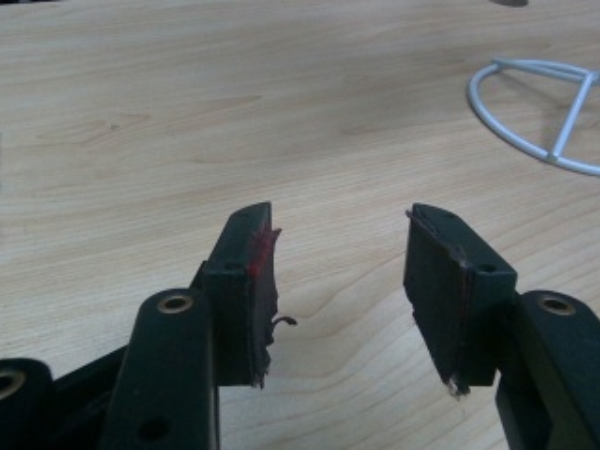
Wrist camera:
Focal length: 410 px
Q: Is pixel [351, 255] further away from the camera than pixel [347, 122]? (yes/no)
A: no
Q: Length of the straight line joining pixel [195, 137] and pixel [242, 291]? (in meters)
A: 0.182 metres
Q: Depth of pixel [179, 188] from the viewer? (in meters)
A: 0.210 metres
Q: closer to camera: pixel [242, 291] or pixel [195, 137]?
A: pixel [242, 291]
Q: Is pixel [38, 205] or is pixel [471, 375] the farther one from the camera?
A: pixel [38, 205]
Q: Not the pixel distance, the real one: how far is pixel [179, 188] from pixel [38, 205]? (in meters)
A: 0.066 metres
